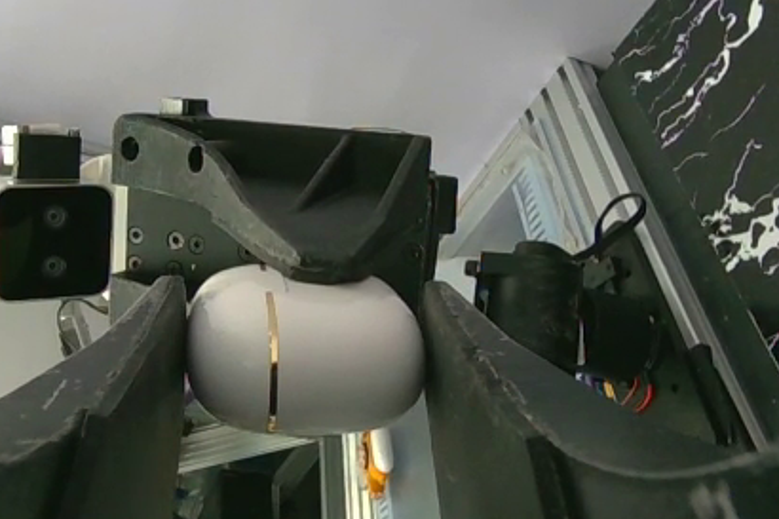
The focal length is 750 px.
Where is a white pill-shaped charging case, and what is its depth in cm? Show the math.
Pixel: (291, 358)
Endpoints: (305, 284), (305, 434)
Apparent size = 434 - 284 = 150 px
Real size ≈ 2.6 cm
Distance from the camera = focal length * real size / apparent size = 750 * 2.6 / 150 = 13.0 cm
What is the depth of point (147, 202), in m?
0.247
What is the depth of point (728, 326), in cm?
49.6
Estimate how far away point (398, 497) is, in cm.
84.2
